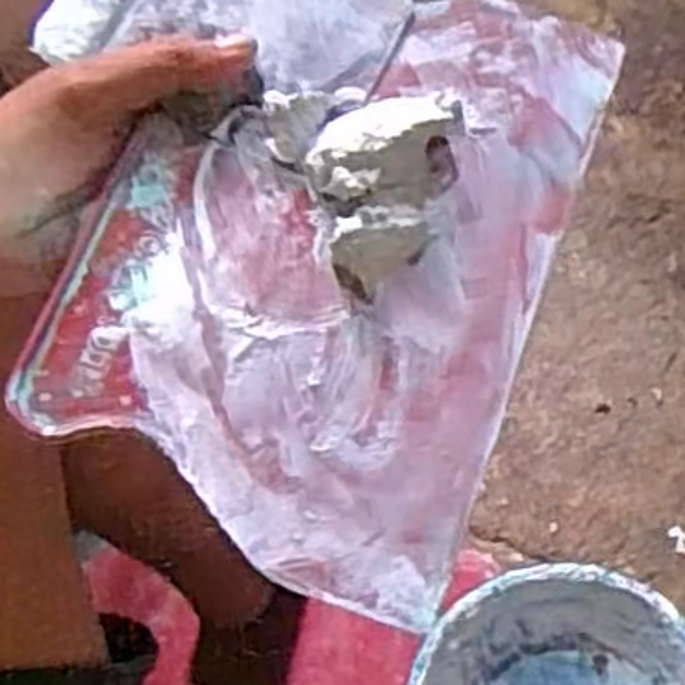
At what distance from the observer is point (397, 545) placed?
33.4cm

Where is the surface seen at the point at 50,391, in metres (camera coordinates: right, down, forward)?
(-0.087, 0.015, 0.347)

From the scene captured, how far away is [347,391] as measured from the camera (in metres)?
0.348

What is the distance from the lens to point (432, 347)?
1.159 feet

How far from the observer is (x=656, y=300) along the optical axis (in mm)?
887

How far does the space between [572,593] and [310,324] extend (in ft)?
1.459

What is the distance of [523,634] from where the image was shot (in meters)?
0.766

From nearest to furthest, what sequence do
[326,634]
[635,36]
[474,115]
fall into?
[474,115], [326,634], [635,36]

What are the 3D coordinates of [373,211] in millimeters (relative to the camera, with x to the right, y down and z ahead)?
(10, -41, 353)

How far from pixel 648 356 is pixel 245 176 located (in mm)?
568

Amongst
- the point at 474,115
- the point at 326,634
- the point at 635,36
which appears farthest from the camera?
the point at 635,36

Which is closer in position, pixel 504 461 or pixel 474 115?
pixel 474 115

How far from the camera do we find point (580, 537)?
792mm

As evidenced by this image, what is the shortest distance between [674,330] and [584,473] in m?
0.149

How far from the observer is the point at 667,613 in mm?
706

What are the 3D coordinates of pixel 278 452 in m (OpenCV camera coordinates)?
(-0.018, 0.033, 0.342)

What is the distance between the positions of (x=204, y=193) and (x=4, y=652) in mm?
241

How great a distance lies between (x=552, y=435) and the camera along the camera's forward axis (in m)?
0.830

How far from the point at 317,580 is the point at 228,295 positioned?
93mm

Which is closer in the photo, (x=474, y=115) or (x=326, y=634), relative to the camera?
(x=474, y=115)

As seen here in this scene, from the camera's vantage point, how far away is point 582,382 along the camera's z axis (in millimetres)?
851

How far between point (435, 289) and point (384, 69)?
80 mm
